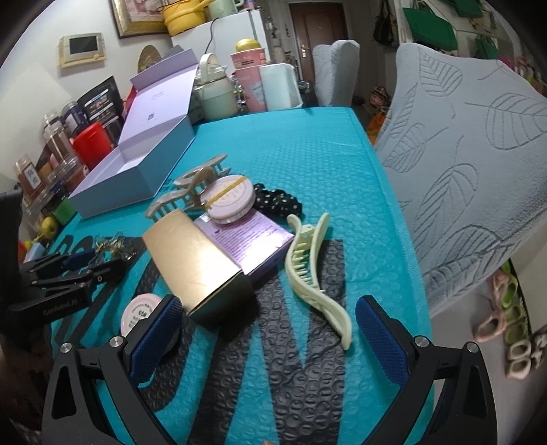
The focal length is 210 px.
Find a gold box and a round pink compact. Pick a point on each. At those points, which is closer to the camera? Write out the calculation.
Gold box: at (209, 284), depth: about 11.8 cm
Round pink compact: at (226, 207), depth: about 18.0 cm
Depths: 11.8 < 18.0
Closer to the camera: gold box
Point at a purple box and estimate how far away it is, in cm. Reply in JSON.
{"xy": [255, 243], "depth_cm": 16.3}
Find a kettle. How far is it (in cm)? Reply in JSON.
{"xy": [213, 88], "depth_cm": 41.1}
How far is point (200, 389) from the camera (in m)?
0.104
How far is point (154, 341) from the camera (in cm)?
7.4
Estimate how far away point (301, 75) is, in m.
2.899
